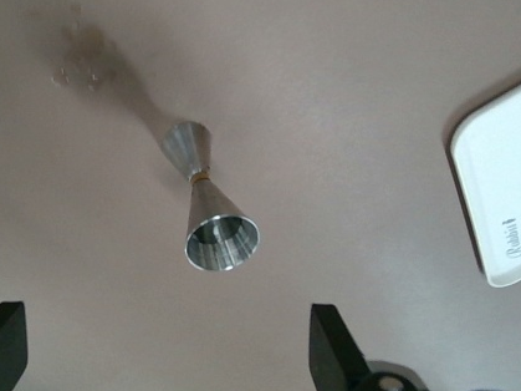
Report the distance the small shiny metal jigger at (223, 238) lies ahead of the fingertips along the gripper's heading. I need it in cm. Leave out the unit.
15.2
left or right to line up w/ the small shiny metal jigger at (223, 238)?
right
